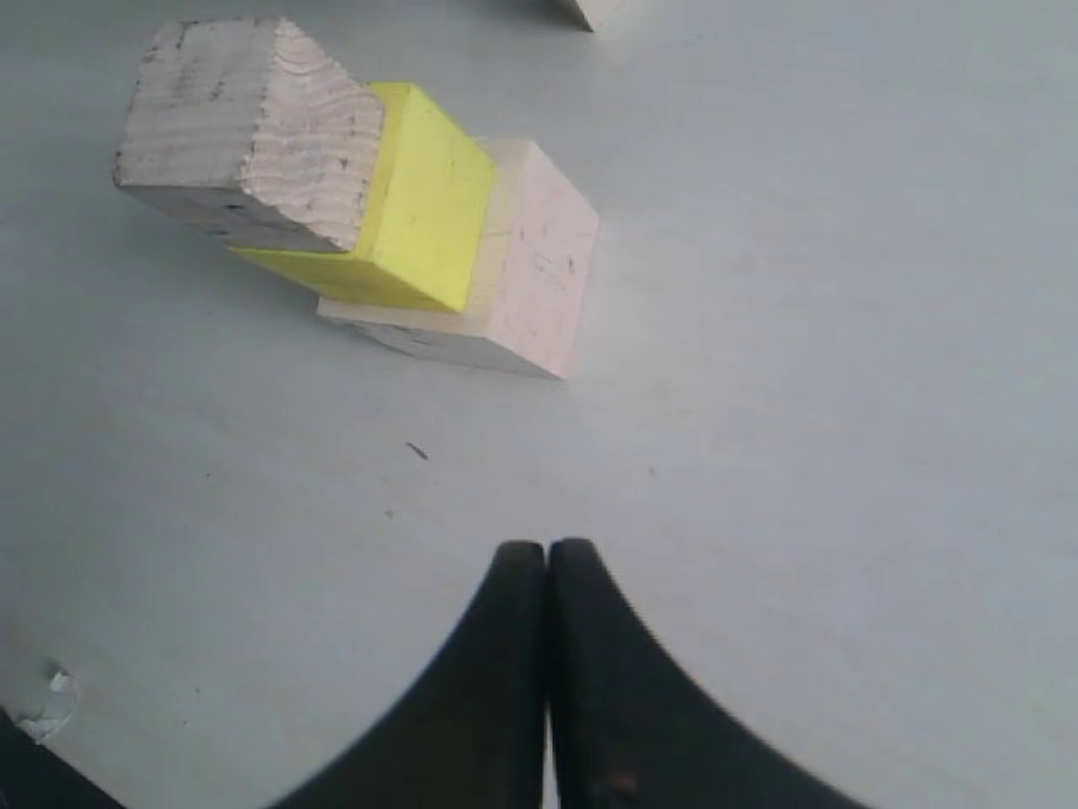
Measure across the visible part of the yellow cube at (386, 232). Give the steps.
True size ≈ 7.9 cm
Edges: (332, 297), (468, 136)
Size in pixels = √((468 - 332)² + (297 - 136)²) = 211 px
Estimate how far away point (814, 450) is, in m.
0.321
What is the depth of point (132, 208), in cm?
51.7
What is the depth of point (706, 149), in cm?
36.6
